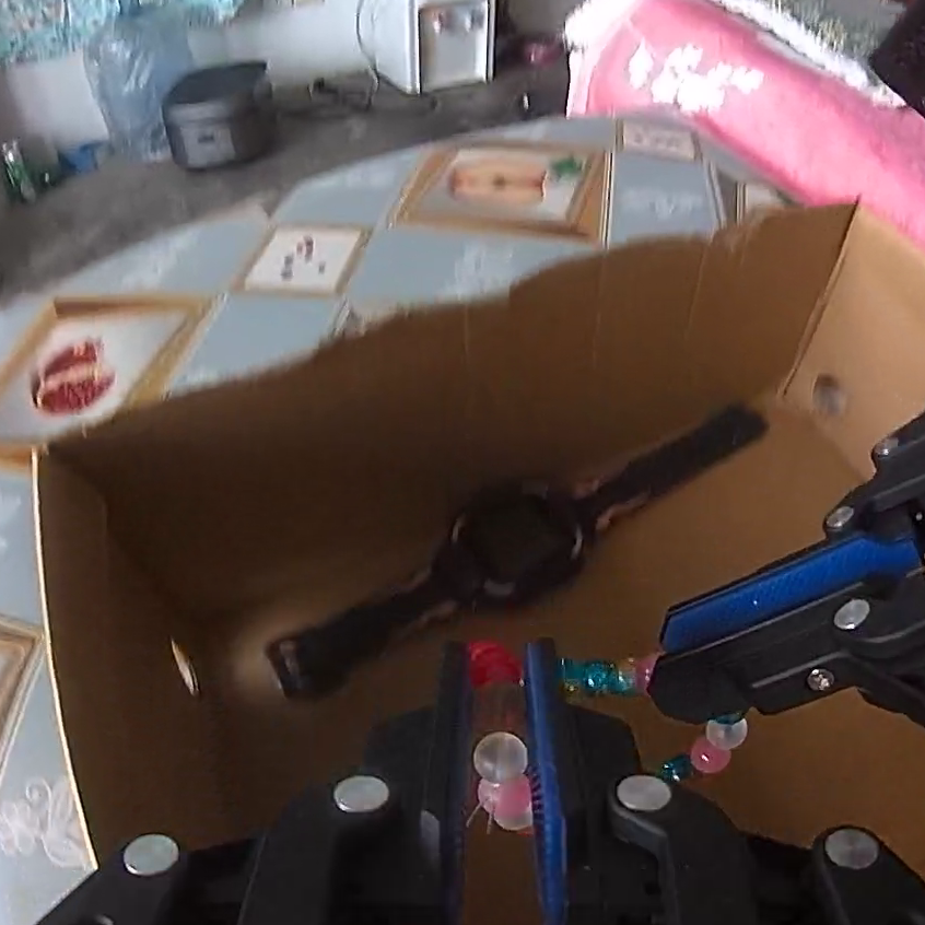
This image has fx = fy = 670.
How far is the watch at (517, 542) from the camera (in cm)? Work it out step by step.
Actual span: about 4.5 cm
Endpoints: (493, 488), (541, 596)
Span in the image = sqrt((541 - 493)^2 + (596 - 488)^2) = 118 px
Depth = focal length * actual span / span in the image = 670 * 4.5 / 118 = 25.6 cm
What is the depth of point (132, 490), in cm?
17.5
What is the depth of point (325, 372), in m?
0.18
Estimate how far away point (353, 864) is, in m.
0.07
